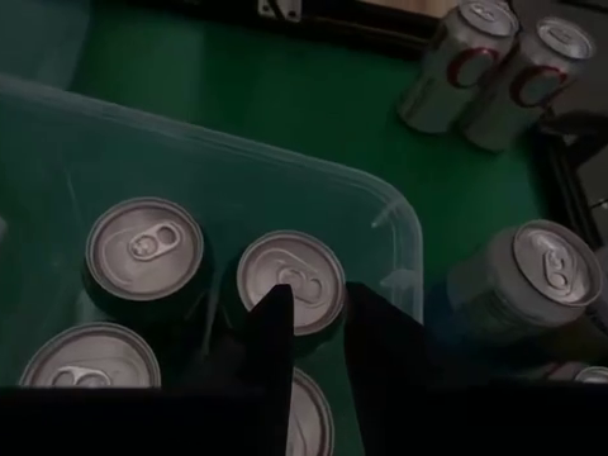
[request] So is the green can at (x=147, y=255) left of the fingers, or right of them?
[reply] left
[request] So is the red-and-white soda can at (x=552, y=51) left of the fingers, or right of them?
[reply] right
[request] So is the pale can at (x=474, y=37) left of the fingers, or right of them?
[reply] right
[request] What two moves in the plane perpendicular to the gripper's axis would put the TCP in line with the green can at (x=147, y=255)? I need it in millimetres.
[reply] 68 mm left, then 24 mm down
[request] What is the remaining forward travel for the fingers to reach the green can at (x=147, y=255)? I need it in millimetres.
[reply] 83 mm
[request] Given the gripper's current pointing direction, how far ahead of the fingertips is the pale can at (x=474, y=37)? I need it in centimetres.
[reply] 29.4 cm
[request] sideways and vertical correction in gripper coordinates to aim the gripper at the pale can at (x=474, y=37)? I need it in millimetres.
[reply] 166 mm right, then 86 mm up
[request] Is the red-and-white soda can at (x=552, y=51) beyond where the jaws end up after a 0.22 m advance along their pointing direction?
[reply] yes
